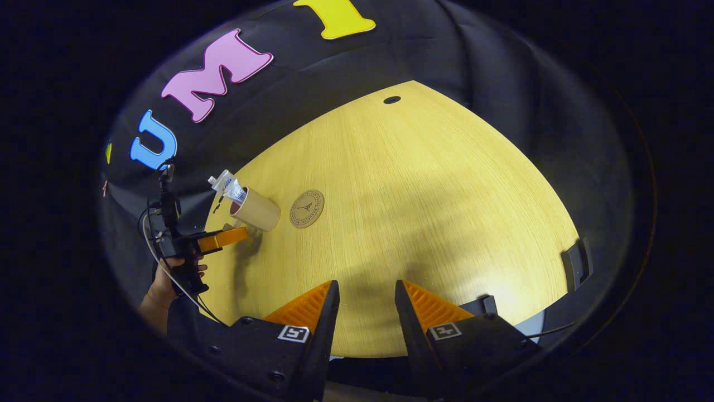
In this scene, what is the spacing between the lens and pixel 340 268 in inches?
10.03

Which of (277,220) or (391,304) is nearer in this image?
(391,304)

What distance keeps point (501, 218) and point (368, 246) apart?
197mm

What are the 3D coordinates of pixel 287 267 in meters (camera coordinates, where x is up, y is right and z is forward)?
(-0.131, -0.132, 0.300)

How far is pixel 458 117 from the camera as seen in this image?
0.995ft

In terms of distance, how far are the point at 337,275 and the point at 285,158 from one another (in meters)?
0.445

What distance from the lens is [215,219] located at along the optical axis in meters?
0.611

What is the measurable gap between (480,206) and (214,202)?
1.040m

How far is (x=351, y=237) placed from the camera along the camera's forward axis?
27.5 centimetres

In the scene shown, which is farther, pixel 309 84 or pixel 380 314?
pixel 309 84

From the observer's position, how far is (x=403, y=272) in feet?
0.700

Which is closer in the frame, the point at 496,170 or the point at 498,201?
the point at 498,201

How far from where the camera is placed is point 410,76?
1.517 ft

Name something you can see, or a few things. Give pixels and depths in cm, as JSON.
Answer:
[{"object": "coaster", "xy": [307, 208], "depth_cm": 35.3}, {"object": "toothpaste", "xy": [226, 184], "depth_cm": 28.9}, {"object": "cup", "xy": [256, 211], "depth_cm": 33.4}, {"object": "desktop", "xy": [418, 195], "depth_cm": 26.0}]

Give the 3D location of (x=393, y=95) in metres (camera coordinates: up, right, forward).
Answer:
(0.398, 0.112, 0.462)

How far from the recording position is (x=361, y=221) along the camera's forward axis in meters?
0.282

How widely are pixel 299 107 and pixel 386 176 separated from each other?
47.0cm

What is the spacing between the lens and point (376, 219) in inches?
10.72
